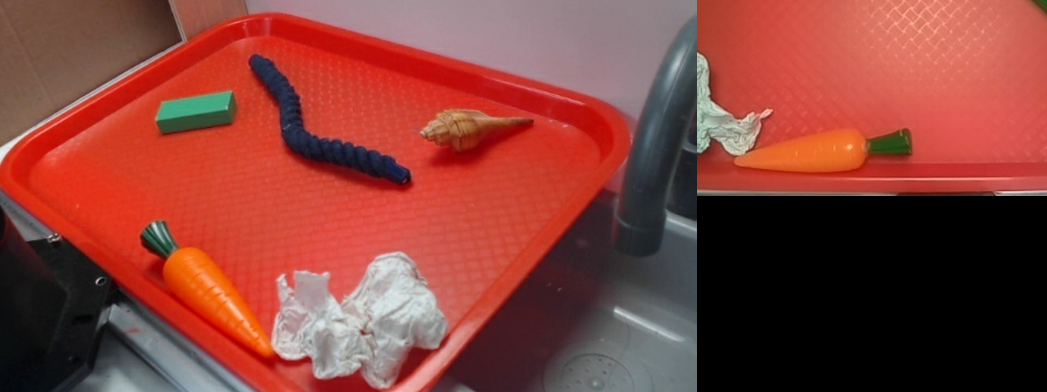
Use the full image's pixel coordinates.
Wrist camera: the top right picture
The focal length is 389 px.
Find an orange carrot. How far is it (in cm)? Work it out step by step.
Location: (810, 153)
Endpoints: (735, 162), (911, 143)
Size in pixels = sqrt((911 - 735)^2 + (162 - 143)^2) = 177 px
Actual size ≈ 12.6 cm
Depth = focal length * actual size / size in pixels = 389 * 12.6 / 177 = 27.7 cm
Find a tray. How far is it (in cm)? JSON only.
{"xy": [912, 65], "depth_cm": 28.4}
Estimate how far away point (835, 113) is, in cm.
28.1
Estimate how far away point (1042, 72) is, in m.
0.286
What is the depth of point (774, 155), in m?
0.267
